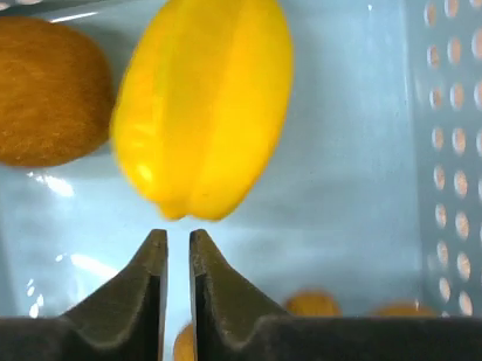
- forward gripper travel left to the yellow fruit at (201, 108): 35 millimeters.
